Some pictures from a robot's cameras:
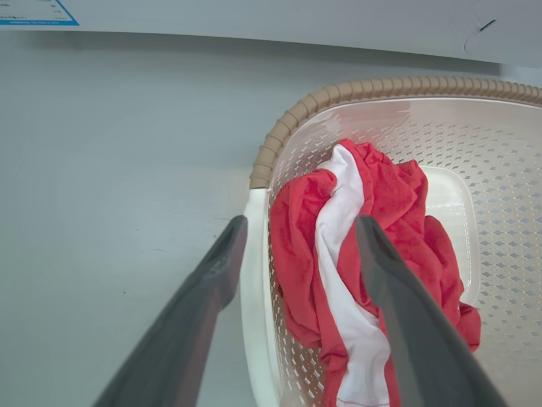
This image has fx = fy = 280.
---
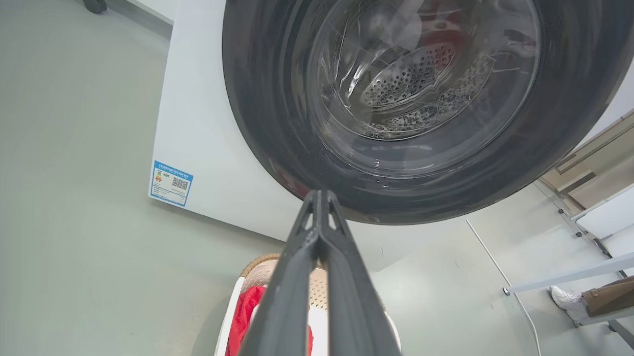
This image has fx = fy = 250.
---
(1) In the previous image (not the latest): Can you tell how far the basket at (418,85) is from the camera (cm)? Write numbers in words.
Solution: Sixteen centimetres
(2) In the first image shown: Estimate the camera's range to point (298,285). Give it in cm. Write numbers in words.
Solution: Eighteen centimetres
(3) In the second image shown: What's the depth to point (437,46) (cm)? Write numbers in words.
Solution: Thirty-five centimetres
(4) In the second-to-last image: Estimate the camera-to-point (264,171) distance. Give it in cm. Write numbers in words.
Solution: Fourteen centimetres
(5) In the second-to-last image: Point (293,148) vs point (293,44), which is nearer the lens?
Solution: Point (293,148)
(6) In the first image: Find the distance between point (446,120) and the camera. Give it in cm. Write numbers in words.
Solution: Twenty centimetres
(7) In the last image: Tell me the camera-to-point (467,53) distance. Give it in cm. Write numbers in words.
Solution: Thirty-five centimetres
